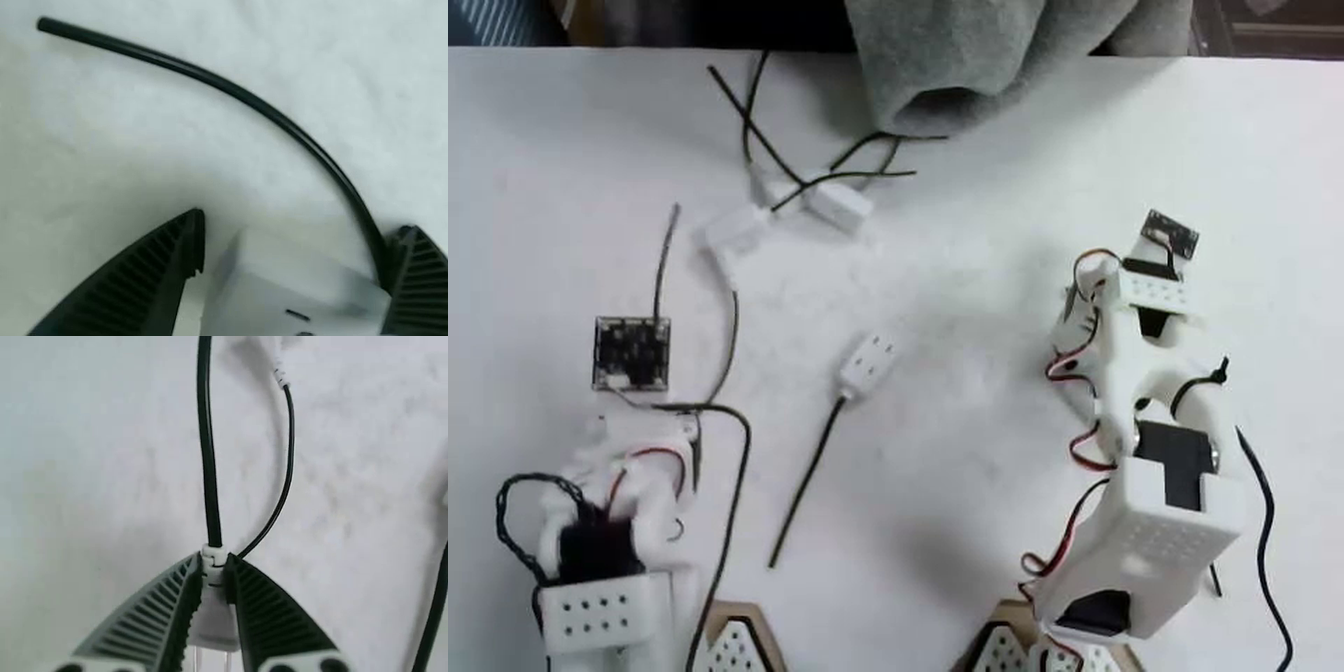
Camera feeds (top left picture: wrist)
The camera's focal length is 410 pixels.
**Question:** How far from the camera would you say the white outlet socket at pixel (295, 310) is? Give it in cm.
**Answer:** 10.6 centimetres.

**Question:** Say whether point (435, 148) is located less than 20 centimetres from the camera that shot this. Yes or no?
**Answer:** Yes.

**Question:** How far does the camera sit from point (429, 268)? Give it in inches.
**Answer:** 3.9 inches.

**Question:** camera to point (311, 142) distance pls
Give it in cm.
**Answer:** 10.9 centimetres.

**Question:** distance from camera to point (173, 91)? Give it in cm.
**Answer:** 11.0 centimetres.

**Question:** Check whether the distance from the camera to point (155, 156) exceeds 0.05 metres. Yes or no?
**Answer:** Yes.

